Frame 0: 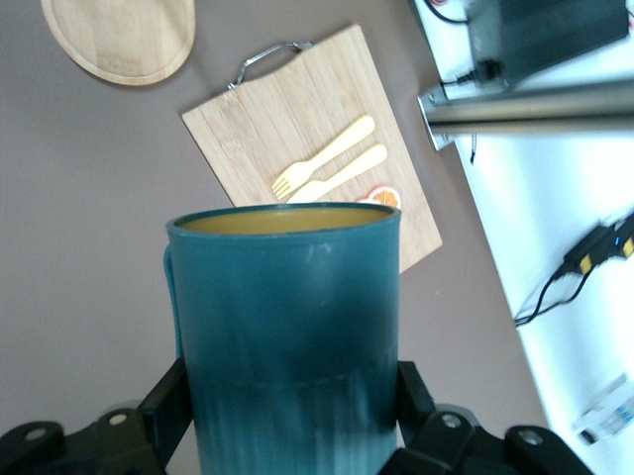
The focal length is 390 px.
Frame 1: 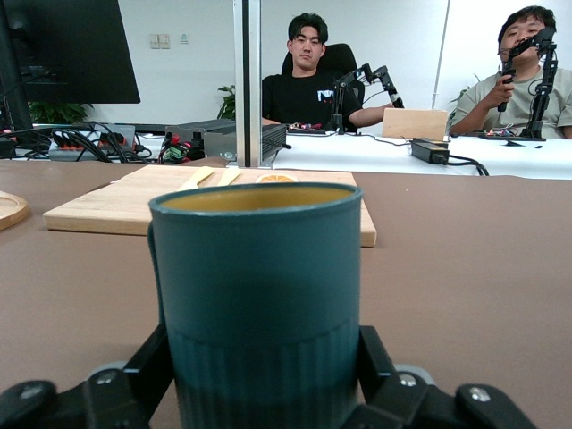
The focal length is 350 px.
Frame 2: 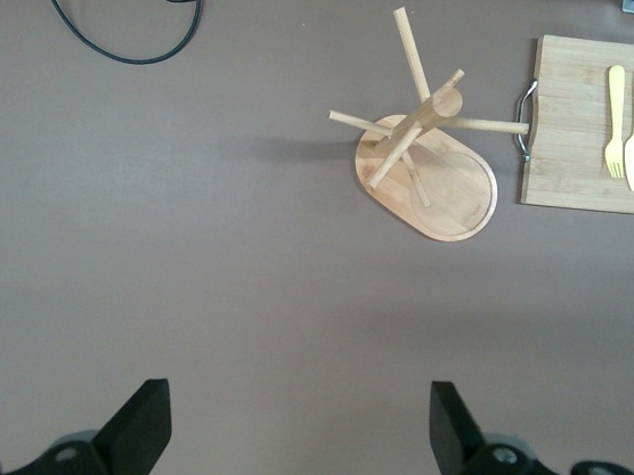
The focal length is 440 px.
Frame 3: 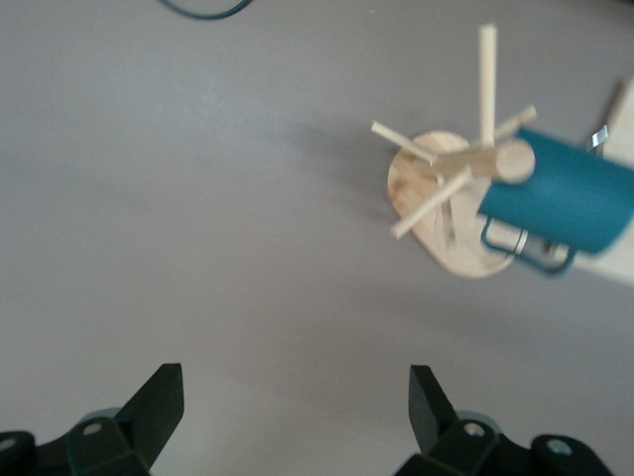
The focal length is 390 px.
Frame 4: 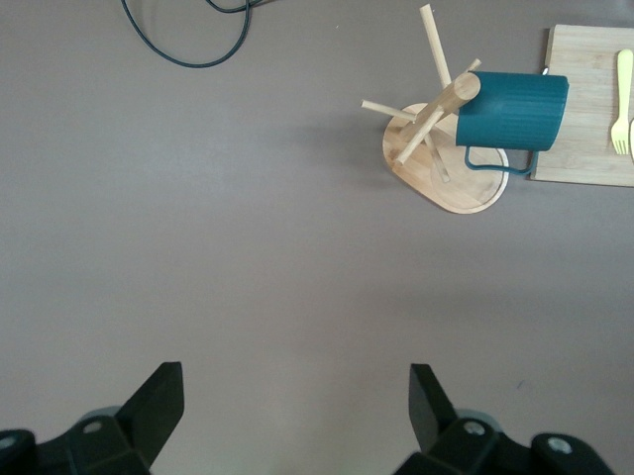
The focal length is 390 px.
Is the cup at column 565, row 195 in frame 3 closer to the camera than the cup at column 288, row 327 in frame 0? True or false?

false

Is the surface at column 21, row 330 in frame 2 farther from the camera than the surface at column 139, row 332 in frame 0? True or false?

true

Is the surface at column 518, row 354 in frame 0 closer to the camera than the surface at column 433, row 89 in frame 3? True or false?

false

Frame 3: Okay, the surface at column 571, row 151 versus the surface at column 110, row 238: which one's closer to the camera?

surface at column 571, row 151

